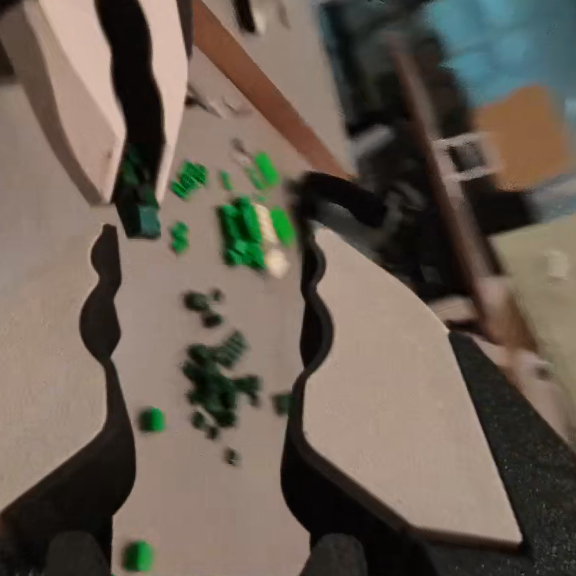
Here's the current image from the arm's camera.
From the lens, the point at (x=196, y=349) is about 29.4 cm away.
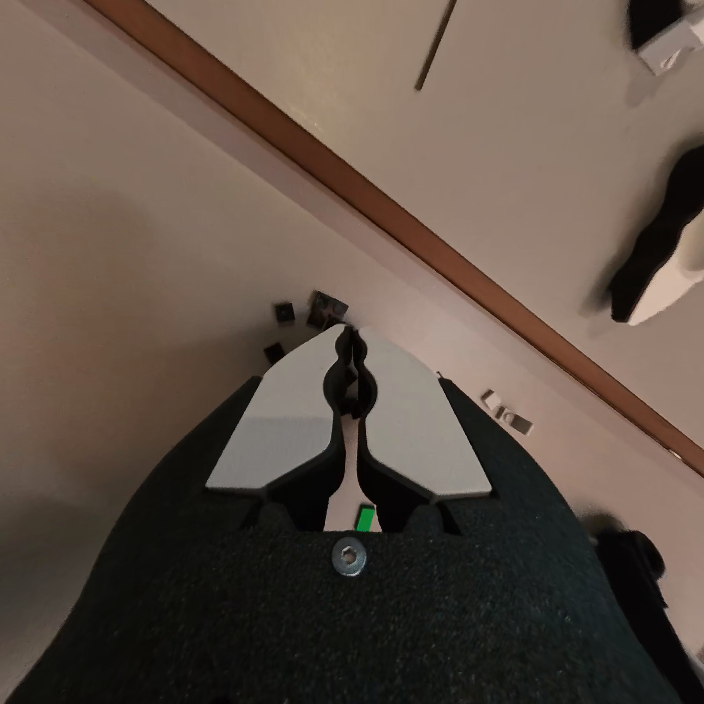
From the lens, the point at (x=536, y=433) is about 17.8 cm away.
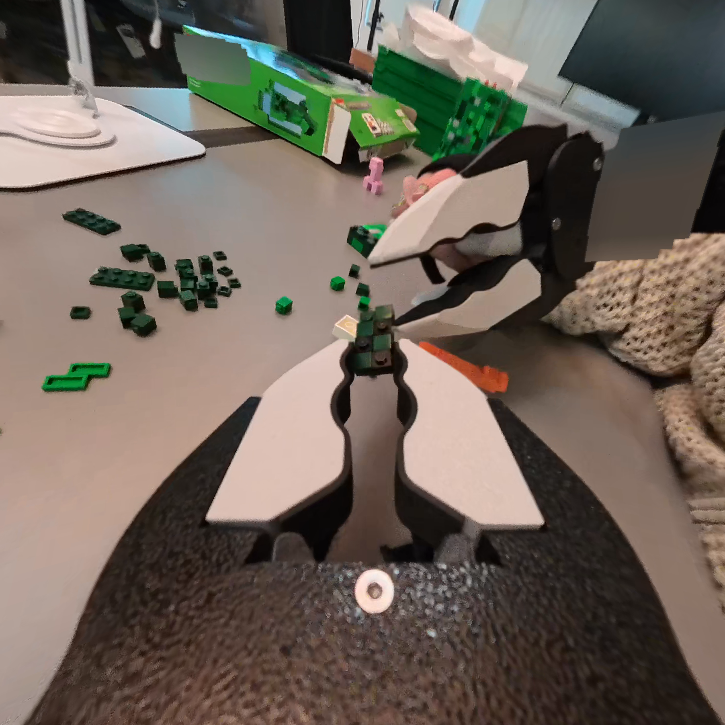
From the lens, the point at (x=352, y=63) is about 87.8 cm away.
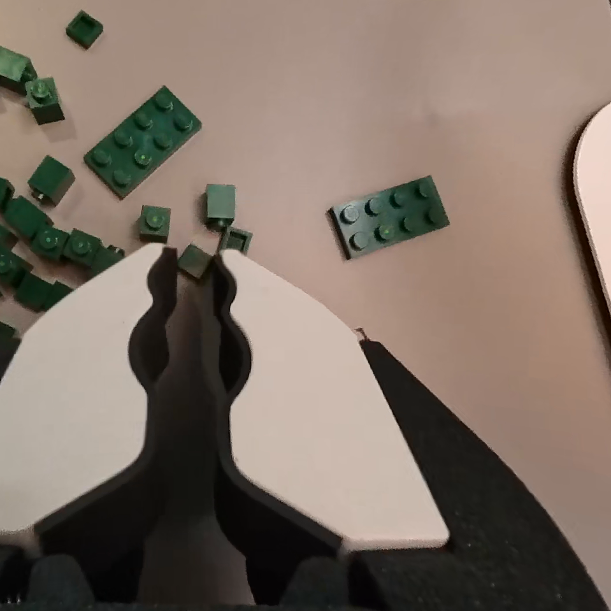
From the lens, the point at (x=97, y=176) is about 13.6 cm away.
